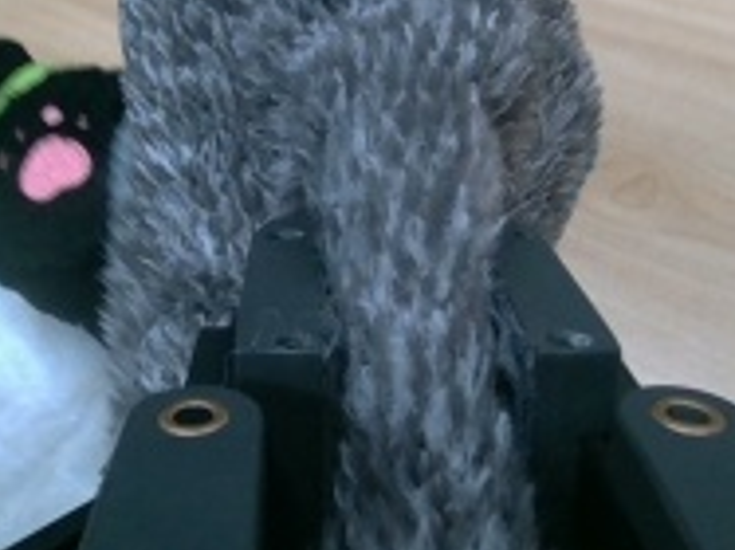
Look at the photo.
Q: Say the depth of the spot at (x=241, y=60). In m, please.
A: 0.115
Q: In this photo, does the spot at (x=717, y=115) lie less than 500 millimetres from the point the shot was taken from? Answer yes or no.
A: Yes
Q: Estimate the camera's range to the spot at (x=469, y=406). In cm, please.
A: 7.7
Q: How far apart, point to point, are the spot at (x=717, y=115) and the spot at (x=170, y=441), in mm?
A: 242
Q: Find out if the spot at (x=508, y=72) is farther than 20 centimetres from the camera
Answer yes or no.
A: No
